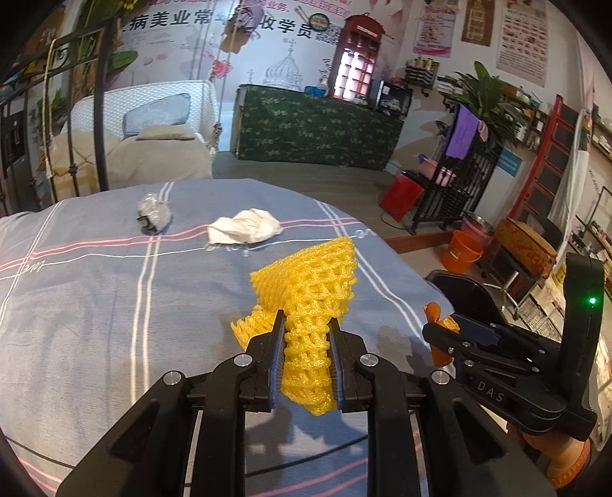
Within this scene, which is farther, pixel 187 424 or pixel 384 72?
pixel 384 72

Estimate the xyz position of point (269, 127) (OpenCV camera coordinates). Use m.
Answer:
(-0.342, -1.173, 1.873)

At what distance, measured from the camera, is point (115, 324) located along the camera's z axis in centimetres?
17.8

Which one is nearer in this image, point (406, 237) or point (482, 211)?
point (406, 237)

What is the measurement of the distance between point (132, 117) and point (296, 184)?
1.357 meters

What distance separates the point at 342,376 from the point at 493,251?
223.1 centimetres

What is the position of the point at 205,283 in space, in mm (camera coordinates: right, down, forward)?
(-120, 31, 259)

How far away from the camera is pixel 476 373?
0.103 meters

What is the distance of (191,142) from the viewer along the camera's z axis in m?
1.106

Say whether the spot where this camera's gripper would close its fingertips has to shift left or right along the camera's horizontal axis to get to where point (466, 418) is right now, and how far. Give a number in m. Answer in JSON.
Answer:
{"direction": "right", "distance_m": 0.046}

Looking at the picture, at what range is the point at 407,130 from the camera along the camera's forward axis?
2388mm

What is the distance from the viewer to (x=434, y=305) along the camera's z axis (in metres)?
0.201

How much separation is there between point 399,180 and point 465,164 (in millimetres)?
778

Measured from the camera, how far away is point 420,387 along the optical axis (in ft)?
0.209

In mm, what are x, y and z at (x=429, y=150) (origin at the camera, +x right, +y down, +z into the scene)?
(1371, -1200, 2193)

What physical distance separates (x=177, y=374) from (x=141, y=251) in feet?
0.924

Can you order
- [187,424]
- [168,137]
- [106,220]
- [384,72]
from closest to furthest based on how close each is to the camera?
[187,424], [106,220], [168,137], [384,72]

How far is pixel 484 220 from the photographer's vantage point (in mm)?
1793

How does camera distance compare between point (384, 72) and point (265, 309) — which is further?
point (384, 72)

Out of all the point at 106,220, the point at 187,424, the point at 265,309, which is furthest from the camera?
the point at 106,220

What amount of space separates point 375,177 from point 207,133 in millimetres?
1818

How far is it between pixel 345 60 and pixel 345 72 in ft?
0.510

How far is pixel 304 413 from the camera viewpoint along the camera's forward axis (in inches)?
6.42

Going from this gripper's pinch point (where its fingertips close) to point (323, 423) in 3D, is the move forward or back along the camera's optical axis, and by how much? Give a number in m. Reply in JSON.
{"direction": "forward", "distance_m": 0.025}

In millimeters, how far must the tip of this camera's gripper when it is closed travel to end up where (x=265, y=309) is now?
29

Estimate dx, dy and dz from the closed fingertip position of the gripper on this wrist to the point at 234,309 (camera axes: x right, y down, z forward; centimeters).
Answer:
(-7.9, 2.2, 11.0)

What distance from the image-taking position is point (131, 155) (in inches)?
34.78
